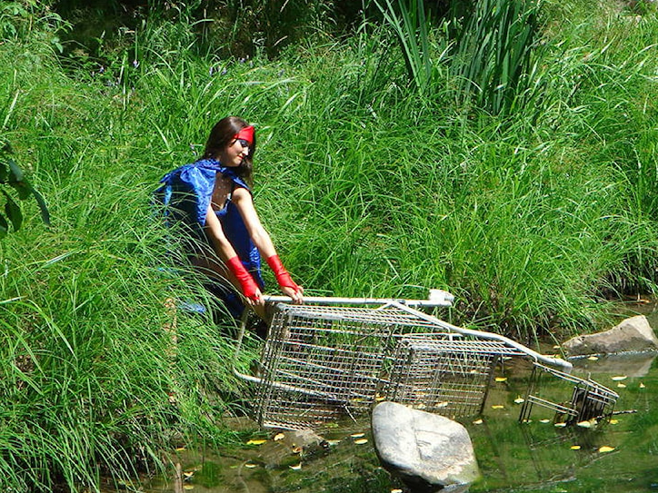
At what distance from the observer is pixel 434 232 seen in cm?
1458

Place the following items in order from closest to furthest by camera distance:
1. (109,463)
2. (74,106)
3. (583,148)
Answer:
(109,463)
(74,106)
(583,148)

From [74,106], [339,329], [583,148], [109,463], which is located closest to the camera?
[109,463]

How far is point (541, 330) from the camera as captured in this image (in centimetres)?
1498

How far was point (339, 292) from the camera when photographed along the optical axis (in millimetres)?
13327

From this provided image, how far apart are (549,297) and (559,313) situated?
16 cm

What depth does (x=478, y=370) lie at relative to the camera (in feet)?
42.5

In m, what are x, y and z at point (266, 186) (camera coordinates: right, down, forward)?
(-0.39, -0.38, 14.00)

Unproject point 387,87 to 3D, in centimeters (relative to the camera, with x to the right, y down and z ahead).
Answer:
(43, -118, 1646)

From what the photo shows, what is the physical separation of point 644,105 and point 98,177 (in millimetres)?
6972

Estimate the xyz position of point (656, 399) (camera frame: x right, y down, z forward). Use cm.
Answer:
(187, 87, 1265)

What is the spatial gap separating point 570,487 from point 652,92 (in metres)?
8.95

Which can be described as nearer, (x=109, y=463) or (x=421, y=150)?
(x=109, y=463)

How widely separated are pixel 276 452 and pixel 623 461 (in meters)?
1.74

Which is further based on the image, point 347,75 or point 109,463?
point 347,75

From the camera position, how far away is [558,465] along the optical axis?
420 inches

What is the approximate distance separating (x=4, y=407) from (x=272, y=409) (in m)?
2.00

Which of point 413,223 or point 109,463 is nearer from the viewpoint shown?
point 109,463

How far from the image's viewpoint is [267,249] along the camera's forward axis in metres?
11.8

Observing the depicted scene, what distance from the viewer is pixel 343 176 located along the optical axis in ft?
49.1

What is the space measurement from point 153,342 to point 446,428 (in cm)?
144

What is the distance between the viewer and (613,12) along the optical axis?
23.0 meters

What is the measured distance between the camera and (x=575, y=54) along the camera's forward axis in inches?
758
